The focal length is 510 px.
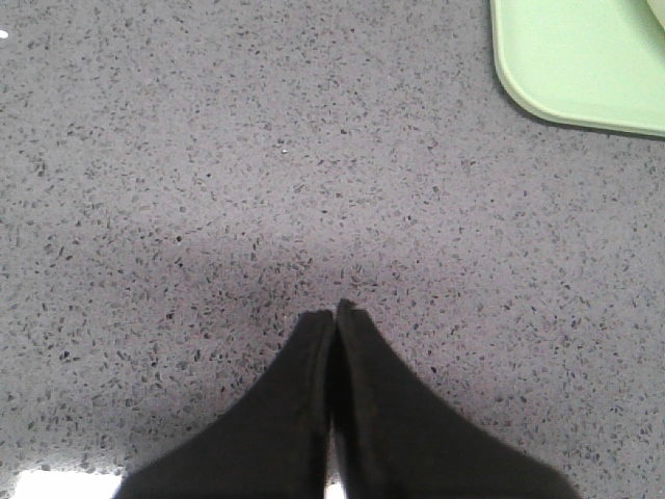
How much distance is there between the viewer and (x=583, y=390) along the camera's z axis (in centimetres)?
22.9

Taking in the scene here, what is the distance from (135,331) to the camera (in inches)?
8.05

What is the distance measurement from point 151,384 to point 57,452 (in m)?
0.039

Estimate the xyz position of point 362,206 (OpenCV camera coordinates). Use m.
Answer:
(0.013, -0.009, 0.239)

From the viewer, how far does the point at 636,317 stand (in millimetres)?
245

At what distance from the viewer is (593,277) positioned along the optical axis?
0.816ft

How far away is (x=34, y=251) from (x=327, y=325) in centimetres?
15.7

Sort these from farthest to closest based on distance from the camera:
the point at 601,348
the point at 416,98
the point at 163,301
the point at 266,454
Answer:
1. the point at 416,98
2. the point at 601,348
3. the point at 163,301
4. the point at 266,454

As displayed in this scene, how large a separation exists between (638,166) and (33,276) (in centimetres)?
29.6

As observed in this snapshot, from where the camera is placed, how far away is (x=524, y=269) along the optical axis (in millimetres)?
244

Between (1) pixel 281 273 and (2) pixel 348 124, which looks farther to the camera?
(2) pixel 348 124

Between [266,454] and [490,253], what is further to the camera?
[490,253]

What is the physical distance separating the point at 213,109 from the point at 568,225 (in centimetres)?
18.3

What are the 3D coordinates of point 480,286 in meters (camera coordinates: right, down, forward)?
(0.068, 0.028, 0.237)

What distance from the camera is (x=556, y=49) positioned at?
0.288 metres

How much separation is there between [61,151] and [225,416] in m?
0.193

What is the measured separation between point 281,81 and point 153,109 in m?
0.062

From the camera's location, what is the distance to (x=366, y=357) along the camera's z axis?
0.306 feet

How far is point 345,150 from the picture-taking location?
24.7 centimetres

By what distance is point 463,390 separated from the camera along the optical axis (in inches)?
8.63

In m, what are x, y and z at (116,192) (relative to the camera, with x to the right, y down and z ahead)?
(-0.094, -0.015, 0.222)

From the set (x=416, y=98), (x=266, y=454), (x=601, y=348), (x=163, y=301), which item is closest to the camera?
(x=266, y=454)
